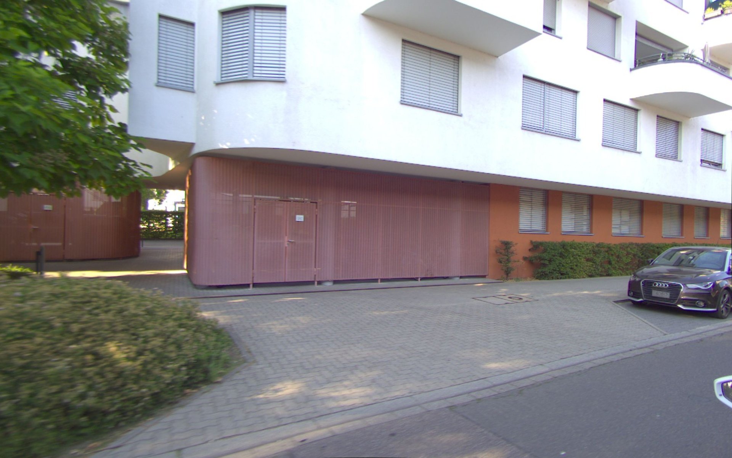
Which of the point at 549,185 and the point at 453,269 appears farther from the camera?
the point at 549,185

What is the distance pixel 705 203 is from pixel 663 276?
1650 centimetres

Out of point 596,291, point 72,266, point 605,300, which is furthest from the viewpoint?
point 72,266

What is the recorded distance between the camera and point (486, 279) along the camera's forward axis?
11.9 meters

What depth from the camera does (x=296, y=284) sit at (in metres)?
9.82

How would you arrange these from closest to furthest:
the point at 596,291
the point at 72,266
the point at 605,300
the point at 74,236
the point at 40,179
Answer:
1. the point at 40,179
2. the point at 605,300
3. the point at 596,291
4. the point at 72,266
5. the point at 74,236

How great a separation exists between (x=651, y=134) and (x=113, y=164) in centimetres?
1785

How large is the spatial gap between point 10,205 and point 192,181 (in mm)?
7540

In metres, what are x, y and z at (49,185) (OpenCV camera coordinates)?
(-5.59, -0.78, 6.57)

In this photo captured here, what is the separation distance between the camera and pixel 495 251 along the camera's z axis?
42.1 feet

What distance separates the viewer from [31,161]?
5.97 metres

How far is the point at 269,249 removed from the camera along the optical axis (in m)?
9.34

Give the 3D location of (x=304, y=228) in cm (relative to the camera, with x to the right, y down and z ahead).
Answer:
(-166, -7, 973)

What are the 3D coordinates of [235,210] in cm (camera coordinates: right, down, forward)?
(-316, -48, 891)

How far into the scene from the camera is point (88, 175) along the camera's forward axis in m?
6.85

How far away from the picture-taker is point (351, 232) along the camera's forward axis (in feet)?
34.0

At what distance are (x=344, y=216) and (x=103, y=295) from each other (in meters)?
6.70

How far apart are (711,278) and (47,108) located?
12338 millimetres

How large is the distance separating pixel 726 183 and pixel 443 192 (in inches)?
614

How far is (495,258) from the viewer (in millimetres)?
12531

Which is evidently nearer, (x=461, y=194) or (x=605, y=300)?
(x=605, y=300)

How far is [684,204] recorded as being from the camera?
1875 cm

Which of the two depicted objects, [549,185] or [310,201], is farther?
[549,185]
